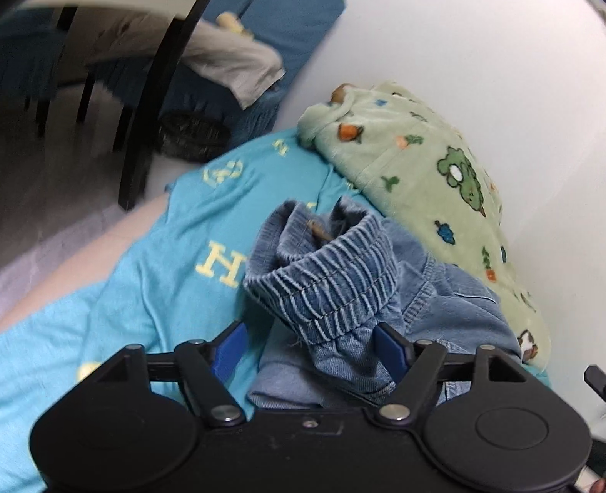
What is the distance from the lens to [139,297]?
16.6 cm

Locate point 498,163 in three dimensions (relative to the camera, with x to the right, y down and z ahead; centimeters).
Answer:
(83.2, -37.0, 97.9)

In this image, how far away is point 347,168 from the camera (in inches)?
22.06

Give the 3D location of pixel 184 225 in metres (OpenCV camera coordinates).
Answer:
(-0.107, -0.020, 0.243)

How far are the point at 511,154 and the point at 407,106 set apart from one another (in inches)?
25.04

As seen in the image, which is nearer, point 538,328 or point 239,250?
point 239,250

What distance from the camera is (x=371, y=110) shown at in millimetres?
643

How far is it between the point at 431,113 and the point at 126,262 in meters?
0.855

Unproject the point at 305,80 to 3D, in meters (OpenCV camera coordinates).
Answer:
(0.007, -0.678, 1.027)

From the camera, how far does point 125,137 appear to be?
852 millimetres

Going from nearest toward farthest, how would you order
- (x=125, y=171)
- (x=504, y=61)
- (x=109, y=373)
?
(x=109, y=373) < (x=125, y=171) < (x=504, y=61)

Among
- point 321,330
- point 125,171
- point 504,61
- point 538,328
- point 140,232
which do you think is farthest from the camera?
point 504,61

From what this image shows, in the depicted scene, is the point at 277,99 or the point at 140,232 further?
the point at 277,99

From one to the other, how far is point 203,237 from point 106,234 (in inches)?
3.96

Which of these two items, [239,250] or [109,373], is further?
[239,250]

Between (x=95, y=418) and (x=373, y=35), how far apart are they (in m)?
1.244

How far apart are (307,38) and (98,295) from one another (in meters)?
1.103

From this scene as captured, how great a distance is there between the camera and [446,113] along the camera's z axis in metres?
0.954

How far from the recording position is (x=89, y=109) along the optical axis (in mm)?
924

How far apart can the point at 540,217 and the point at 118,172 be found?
1744 mm

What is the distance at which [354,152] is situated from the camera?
55.9cm

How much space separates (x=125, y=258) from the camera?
0.593ft

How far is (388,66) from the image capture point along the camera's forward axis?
924 millimetres
